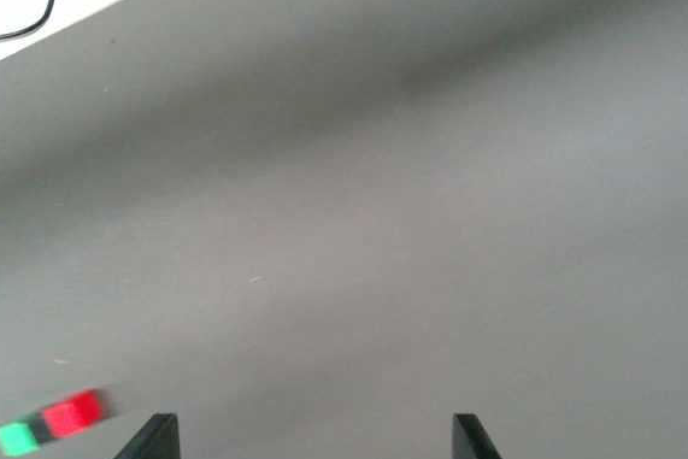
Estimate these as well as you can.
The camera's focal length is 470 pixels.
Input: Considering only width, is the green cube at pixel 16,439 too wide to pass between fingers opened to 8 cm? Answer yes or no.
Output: no
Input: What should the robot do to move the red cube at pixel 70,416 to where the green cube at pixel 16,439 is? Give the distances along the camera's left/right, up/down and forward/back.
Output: 7.9 cm left, 3.5 cm down, 2.5 cm forward
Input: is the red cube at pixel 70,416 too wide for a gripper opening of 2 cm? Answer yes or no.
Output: yes
